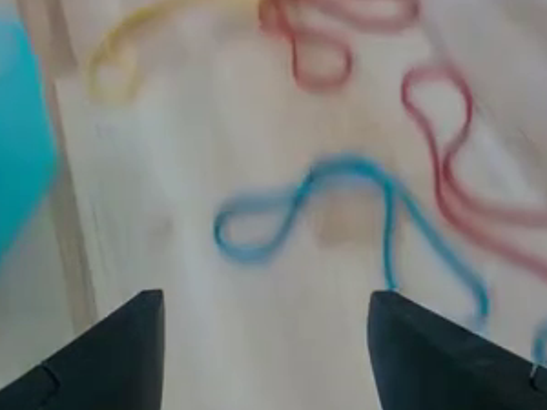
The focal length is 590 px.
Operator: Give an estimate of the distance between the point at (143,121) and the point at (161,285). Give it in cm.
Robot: 8.8
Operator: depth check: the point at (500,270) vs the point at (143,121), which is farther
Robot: point at (143,121)
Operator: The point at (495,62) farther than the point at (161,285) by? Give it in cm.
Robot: 6.1
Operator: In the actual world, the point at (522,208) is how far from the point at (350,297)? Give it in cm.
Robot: 7.8
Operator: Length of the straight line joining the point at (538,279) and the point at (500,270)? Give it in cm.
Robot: 1.3
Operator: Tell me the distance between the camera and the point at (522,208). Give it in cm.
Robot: 23.9
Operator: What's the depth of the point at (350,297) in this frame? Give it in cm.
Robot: 21.9
